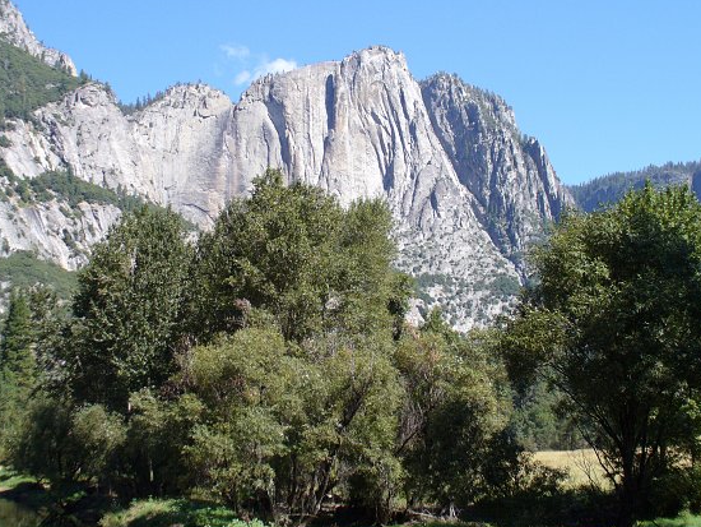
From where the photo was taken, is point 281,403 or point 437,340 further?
point 437,340

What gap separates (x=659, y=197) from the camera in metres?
30.8

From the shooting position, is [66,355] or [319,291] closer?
[319,291]

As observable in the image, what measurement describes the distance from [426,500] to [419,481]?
1.72 meters

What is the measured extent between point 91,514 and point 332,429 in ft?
76.8

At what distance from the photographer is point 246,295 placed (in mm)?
39808

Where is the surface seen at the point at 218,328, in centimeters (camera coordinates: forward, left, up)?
(4098, 824, -405)

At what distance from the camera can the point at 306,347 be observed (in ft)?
111

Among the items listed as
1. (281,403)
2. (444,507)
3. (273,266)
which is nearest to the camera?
(281,403)

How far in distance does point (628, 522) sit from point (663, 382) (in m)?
3.53

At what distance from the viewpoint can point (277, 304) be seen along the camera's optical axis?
128ft

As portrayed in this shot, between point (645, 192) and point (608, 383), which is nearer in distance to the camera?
point (608, 383)

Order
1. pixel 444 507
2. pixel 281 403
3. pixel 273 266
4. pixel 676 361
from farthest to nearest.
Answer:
pixel 273 266
pixel 444 507
pixel 281 403
pixel 676 361

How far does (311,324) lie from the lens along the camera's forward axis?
126 ft

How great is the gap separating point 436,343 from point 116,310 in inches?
837

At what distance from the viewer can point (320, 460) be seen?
2832cm

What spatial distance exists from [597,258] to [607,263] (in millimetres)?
640

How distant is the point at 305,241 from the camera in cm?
4082

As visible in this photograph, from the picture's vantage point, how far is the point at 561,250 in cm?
2150

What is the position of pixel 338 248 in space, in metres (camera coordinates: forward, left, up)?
(47.35, 0.89, 1.10)

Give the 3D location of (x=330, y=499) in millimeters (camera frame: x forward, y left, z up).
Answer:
(38840, 1174, -13827)

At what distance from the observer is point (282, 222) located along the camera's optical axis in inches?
1652

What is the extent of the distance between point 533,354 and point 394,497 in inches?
647
